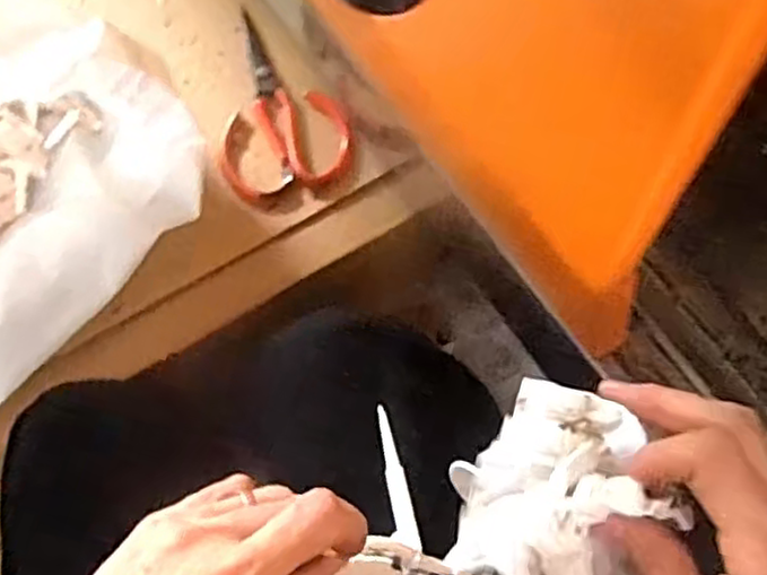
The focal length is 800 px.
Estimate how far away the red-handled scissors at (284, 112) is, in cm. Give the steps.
Edge pixels: (246, 10), (246, 203)
True size parallel to the image plane ≈ 16.0 cm
Size in the image = 203 - 10 = 193 px
Depth = focal length · true size / size in the image = 800 · 16.0 / 193 = 66.3 cm
